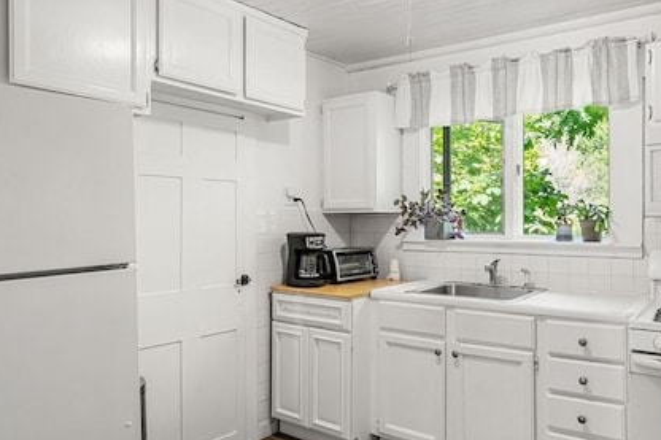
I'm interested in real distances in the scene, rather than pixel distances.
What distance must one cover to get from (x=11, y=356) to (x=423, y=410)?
1920 mm

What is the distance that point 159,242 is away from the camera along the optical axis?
283 cm

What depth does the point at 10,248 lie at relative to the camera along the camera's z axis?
5.25 feet

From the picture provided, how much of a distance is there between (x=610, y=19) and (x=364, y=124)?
5.19 feet

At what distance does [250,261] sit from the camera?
327cm

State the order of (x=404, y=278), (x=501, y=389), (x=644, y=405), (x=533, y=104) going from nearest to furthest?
1. (x=644, y=405)
2. (x=501, y=389)
3. (x=533, y=104)
4. (x=404, y=278)

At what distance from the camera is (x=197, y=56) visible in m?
2.68

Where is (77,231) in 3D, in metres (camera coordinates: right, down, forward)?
(-0.77, 0.03, 1.73)

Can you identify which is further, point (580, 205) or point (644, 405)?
point (580, 205)

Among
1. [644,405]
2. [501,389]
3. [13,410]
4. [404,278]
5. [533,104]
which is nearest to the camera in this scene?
[13,410]

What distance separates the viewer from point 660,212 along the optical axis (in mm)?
2240

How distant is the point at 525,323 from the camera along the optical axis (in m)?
2.41

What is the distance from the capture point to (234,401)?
10.3 ft

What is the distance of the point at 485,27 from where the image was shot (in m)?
3.04

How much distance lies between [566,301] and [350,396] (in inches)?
50.2

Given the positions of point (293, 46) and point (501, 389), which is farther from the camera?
point (293, 46)

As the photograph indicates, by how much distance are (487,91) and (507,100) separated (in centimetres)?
15

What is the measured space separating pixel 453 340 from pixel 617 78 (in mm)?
1647

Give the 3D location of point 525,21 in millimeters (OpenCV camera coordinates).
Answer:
(1115, -1136, 2899)

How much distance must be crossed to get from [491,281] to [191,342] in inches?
68.5

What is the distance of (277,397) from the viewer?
3292mm

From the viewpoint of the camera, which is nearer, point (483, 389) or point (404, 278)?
point (483, 389)

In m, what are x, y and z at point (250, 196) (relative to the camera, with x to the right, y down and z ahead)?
(-0.47, -0.14, 3.28)
